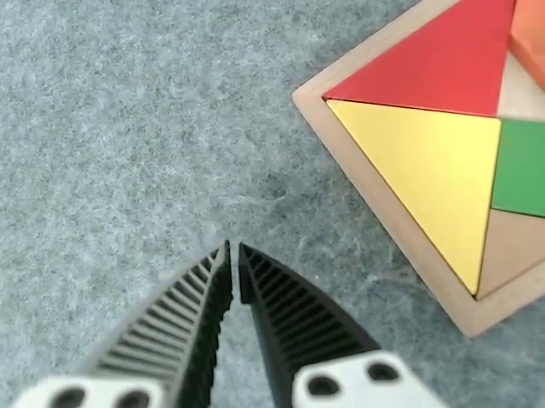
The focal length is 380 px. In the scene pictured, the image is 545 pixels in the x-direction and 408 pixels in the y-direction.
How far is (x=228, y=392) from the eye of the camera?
0.164m

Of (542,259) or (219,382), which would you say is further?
(219,382)

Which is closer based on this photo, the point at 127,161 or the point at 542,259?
the point at 542,259

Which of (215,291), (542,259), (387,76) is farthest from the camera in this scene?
(387,76)

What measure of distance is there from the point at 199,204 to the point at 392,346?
10.3cm

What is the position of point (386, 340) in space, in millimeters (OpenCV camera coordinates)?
(46, 54, 154)

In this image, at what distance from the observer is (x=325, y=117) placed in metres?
0.169

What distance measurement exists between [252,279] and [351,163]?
7.6cm

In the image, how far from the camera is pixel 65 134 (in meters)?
0.204

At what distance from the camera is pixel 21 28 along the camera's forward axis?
0.225m

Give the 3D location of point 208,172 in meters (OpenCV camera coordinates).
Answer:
(-0.030, -0.016, 0.183)

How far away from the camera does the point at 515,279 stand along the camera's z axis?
0.468 feet

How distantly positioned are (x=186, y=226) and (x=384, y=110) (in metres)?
0.103

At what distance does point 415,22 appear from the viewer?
6.53 inches

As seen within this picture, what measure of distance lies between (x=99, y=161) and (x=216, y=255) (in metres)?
0.109

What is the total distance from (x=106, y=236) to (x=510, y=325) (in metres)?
0.179

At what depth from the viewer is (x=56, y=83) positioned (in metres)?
0.211

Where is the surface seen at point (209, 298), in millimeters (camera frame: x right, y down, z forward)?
(-16, 24, 101)

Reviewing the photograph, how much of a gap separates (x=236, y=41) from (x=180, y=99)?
0.132 ft

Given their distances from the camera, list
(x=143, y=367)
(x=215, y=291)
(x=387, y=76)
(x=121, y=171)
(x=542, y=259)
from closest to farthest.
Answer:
(x=143, y=367)
(x=215, y=291)
(x=542, y=259)
(x=387, y=76)
(x=121, y=171)

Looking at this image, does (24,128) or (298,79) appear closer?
(298,79)

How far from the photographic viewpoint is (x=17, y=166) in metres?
0.207

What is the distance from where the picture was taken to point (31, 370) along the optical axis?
0.184m
